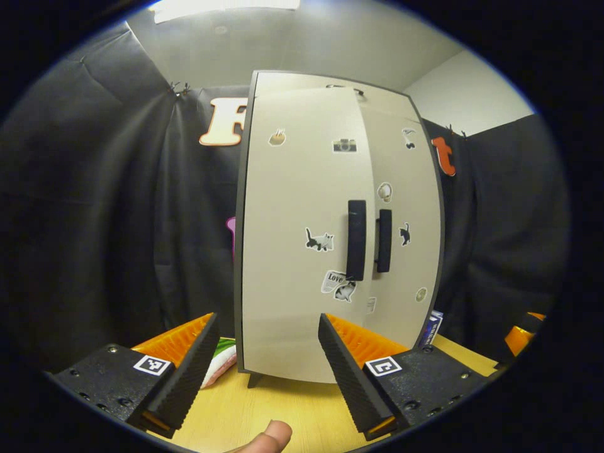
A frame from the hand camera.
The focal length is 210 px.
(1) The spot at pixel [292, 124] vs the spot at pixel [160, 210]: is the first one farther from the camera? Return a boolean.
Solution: false
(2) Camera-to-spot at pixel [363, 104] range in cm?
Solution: 44.9
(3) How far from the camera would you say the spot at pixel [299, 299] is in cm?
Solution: 34.2
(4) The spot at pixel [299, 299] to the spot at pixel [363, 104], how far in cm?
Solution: 57.5
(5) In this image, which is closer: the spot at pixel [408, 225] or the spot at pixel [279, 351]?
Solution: spot at pixel [279, 351]
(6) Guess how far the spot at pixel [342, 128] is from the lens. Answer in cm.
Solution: 35.2
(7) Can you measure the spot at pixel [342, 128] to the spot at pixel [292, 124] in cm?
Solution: 10.3
